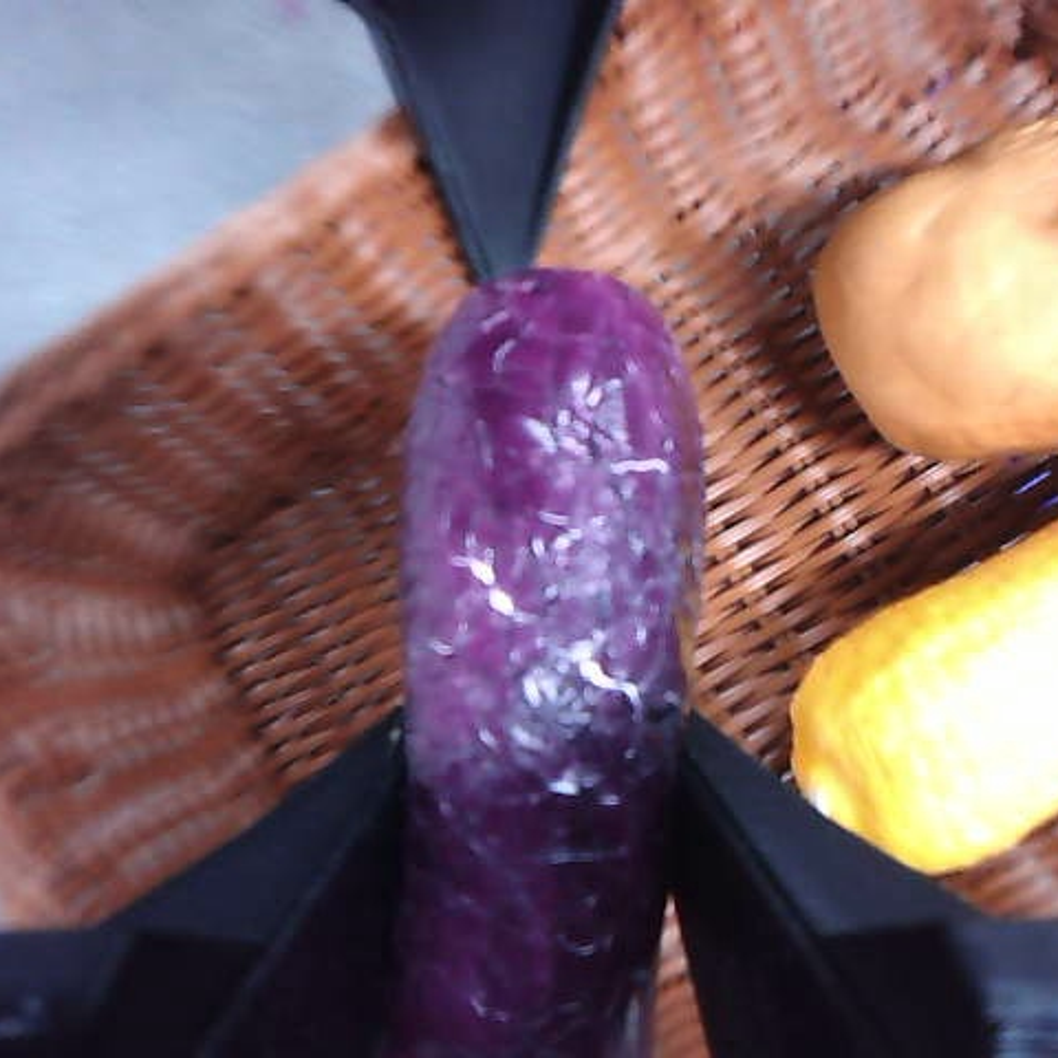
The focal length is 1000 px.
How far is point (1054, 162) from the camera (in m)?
0.177
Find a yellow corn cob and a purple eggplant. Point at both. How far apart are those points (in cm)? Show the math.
Yellow corn cob: at (1019, 664), depth ≈ 19.4 cm
Purple eggplant: at (545, 664), depth ≈ 9.3 cm
Gap in the image plane ≈ 9.3 cm
Depth gap = 19.4 - 9.3 = 10.1 cm
Distance = √(gap in the image plane² + depth gap²) = √(9.3² + 10.1²) = 13.7 cm
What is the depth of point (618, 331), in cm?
9.5
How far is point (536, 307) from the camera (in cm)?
9.5
